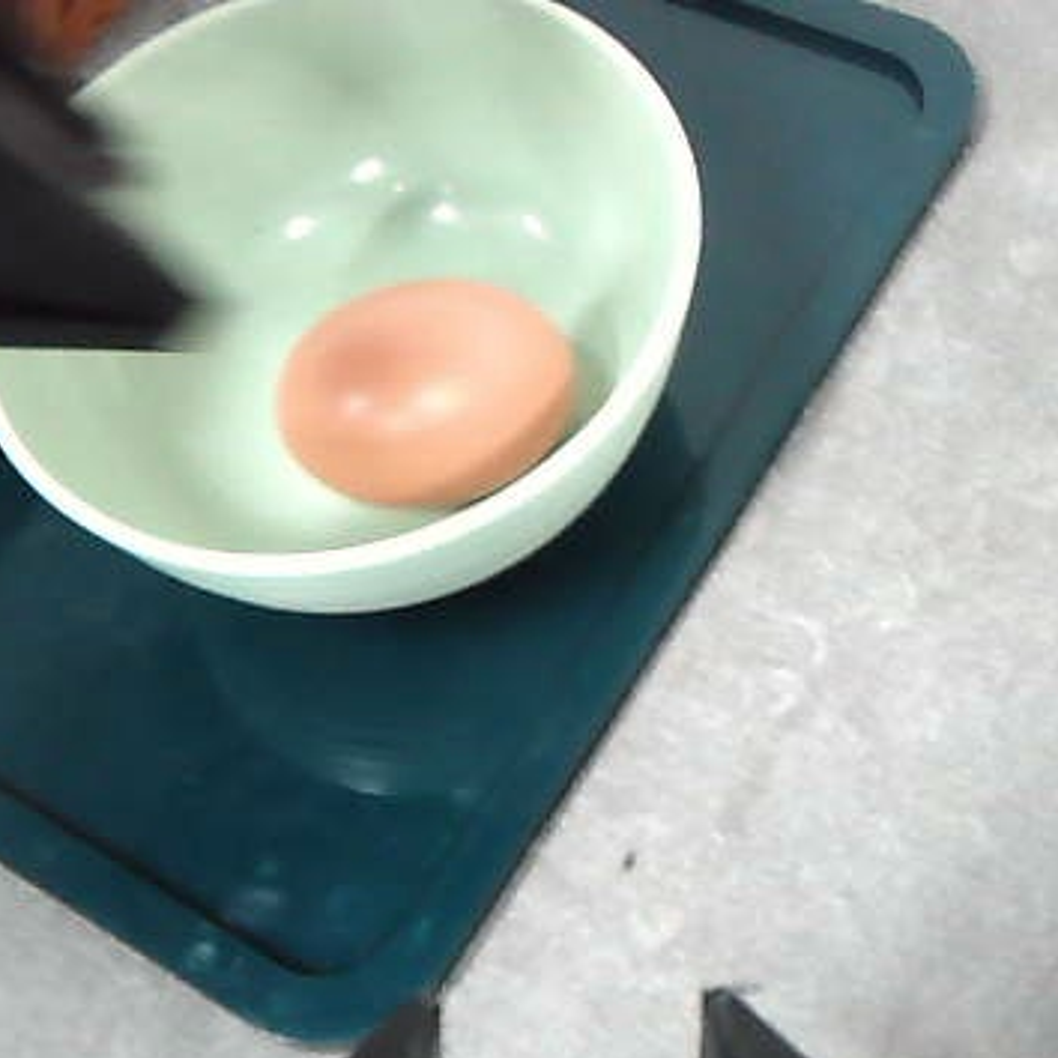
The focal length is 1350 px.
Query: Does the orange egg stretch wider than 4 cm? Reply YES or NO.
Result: YES.
